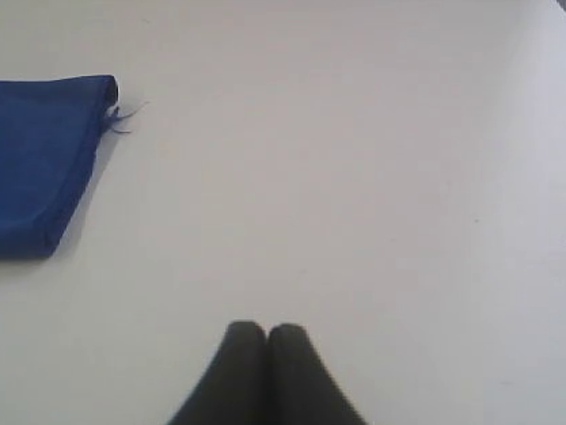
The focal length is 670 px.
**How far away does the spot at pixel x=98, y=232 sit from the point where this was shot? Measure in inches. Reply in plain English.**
The spot at pixel x=98, y=232 sits about 15.0 in away.

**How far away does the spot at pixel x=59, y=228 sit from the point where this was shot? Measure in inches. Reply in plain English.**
The spot at pixel x=59, y=228 sits about 14.7 in away.

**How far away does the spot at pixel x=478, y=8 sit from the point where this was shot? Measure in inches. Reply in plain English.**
The spot at pixel x=478, y=8 sits about 25.7 in away.

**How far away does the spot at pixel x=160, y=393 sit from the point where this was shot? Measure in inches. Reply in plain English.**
The spot at pixel x=160, y=393 sits about 11.7 in away.

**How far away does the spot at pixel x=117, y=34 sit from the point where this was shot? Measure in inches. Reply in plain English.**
The spot at pixel x=117, y=34 sits about 23.6 in away.

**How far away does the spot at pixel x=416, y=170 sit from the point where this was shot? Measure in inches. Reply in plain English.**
The spot at pixel x=416, y=170 sits about 17.1 in away.

